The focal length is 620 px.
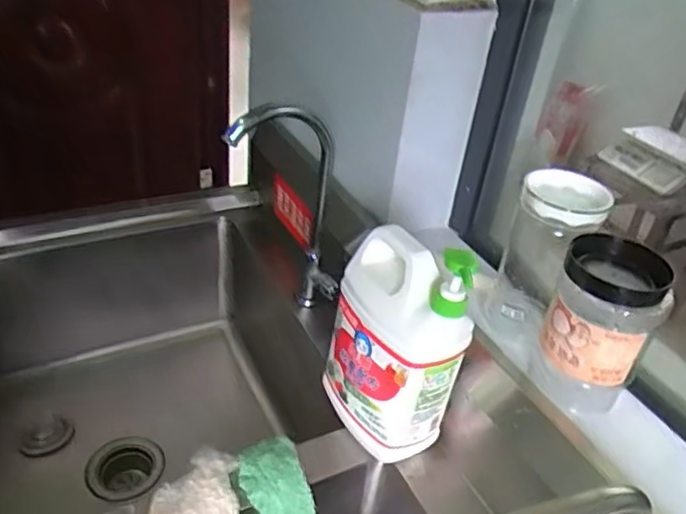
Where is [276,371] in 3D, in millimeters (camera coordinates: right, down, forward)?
(-132, 227, 1220)

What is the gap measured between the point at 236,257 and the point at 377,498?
1.680ft

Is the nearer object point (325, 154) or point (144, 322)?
point (325, 154)

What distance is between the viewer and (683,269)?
2.372m

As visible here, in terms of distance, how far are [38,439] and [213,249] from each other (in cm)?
39.8

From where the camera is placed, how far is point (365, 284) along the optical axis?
2.090 ft

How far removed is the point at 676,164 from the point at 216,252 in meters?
1.808

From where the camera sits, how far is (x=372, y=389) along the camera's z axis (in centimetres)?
63.5

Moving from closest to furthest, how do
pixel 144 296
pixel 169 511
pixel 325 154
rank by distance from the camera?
pixel 169 511 → pixel 325 154 → pixel 144 296

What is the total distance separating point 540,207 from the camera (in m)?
0.608

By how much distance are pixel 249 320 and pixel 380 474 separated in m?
0.529

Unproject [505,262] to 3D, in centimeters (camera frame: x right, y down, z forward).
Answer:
(18.4, 0.6, 69.9)

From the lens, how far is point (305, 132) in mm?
1007

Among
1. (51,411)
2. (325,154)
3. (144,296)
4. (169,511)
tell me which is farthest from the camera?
(144,296)

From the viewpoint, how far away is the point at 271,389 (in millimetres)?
1231

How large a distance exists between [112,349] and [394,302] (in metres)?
0.676

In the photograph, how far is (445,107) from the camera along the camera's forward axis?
2.609 ft

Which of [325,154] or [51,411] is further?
[51,411]

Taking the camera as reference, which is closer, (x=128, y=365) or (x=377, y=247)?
(x=377, y=247)

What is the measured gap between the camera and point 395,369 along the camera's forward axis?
0.603m

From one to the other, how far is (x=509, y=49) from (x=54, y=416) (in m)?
0.861

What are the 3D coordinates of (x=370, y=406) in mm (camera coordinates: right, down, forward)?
(29, 156, 646)

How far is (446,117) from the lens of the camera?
80.4 cm
